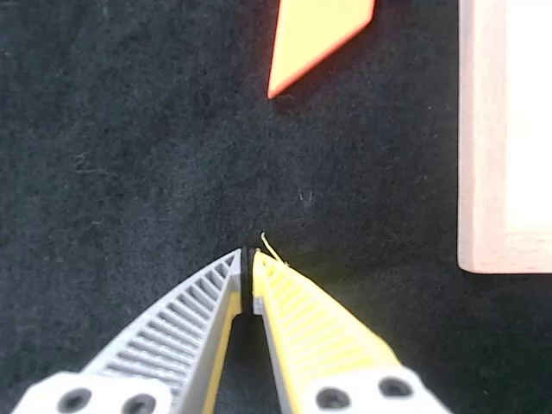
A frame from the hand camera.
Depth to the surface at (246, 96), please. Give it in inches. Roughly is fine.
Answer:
5 inches
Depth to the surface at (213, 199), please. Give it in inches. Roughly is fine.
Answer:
5 inches
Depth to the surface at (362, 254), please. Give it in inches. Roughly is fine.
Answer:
5 inches
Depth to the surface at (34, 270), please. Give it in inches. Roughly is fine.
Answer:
5 inches
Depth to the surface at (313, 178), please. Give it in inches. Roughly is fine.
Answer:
5 inches
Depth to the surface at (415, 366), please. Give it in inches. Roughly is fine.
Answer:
5 inches
